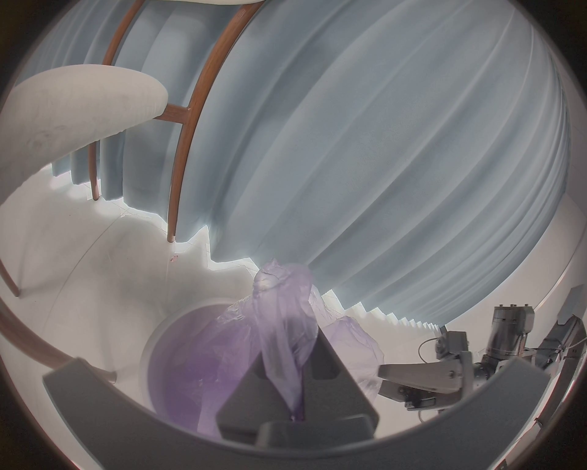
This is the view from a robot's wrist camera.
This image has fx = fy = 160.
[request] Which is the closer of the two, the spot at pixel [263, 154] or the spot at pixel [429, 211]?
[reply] the spot at pixel [263, 154]
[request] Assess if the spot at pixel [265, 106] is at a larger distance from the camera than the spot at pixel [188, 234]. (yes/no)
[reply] no
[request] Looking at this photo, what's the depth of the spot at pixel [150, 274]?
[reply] 13.3 inches
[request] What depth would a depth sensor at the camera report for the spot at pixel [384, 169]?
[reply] 10.7 inches
